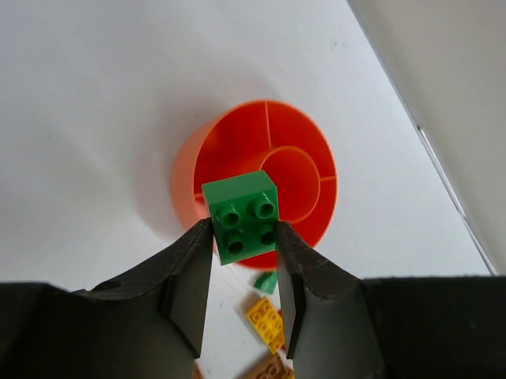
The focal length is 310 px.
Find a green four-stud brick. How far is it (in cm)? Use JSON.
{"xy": [239, 215], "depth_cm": 13.8}
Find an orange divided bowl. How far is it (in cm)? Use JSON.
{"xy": [186, 180], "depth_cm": 25.2}
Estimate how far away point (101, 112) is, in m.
0.29
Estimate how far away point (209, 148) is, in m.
0.33
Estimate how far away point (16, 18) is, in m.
0.26
